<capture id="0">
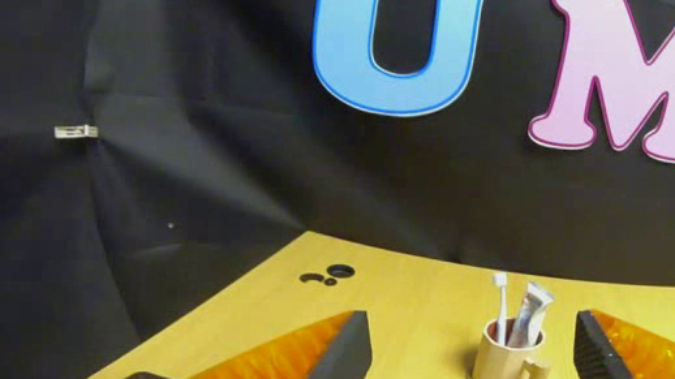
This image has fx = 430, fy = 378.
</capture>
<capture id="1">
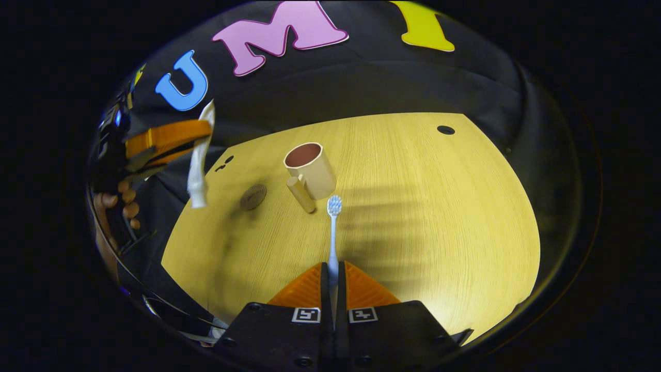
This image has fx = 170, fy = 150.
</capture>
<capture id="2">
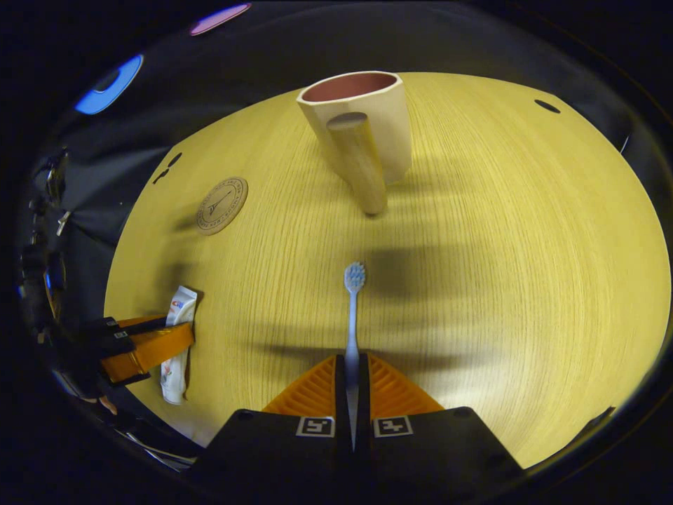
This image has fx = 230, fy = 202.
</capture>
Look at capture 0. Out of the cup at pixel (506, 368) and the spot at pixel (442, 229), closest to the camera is the cup at pixel (506, 368).
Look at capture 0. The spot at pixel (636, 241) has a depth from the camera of 0.652 metres.
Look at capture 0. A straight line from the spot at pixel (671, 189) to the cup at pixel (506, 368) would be 0.494 metres long.
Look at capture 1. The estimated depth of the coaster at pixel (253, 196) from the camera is 0.414 metres.
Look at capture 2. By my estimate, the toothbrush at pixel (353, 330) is 0.148 metres from the camera.
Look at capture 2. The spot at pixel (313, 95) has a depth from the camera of 0.138 metres.
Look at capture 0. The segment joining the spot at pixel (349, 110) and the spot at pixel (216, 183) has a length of 0.330 metres.
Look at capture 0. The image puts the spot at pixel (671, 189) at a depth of 0.578 metres.
